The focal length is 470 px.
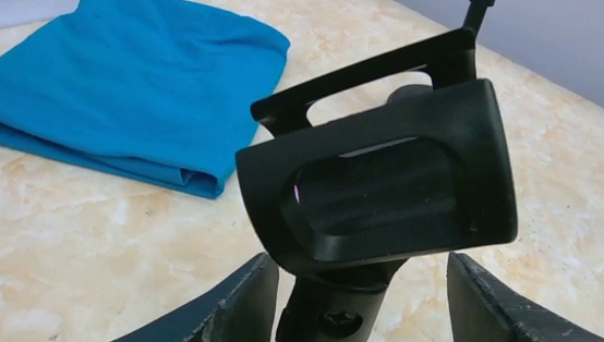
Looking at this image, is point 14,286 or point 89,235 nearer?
point 14,286

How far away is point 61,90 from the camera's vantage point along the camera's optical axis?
14.90 inches

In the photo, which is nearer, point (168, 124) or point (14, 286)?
point (14, 286)

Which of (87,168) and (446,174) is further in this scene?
(87,168)

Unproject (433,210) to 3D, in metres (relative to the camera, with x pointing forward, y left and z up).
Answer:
(0.083, -0.024, -0.007)

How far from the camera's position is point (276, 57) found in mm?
499

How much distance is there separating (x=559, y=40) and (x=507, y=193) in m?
0.71

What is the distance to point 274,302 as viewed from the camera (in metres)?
0.14

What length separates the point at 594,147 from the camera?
1.706 ft

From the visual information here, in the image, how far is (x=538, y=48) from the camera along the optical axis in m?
0.69

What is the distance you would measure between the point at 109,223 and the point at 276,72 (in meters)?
0.23

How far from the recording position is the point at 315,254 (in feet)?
0.29

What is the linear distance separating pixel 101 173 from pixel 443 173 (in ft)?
1.04

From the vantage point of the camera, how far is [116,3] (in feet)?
1.63

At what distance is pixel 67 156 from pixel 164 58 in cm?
14.2

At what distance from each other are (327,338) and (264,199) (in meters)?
0.05

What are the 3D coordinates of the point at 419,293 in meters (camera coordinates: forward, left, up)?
(0.316, -0.082, -0.085)

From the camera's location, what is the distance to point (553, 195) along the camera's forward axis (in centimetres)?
43.3

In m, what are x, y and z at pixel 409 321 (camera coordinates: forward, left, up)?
(0.297, -0.070, -0.099)

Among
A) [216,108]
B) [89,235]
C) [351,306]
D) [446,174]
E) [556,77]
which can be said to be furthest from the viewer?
[556,77]

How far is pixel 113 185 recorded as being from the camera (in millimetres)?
346

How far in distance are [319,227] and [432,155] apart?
1.02 inches

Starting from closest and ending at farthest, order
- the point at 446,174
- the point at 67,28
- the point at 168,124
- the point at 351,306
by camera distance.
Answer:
1. the point at 446,174
2. the point at 351,306
3. the point at 168,124
4. the point at 67,28
